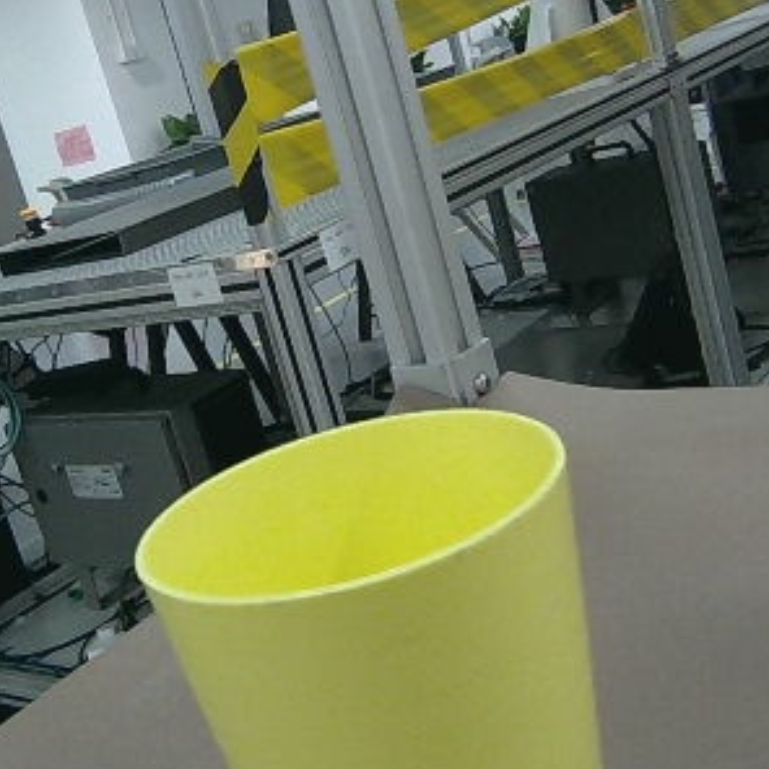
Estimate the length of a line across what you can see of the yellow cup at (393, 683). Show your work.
Physical size ≈ 6.5 cm
Opposite edges: (204, 707), (588, 659)
Apparent size = √((588 - 204)² + (707 - 659)²) = 387 px
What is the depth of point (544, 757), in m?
0.197
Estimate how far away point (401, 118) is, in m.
0.471
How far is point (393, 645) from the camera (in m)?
0.179
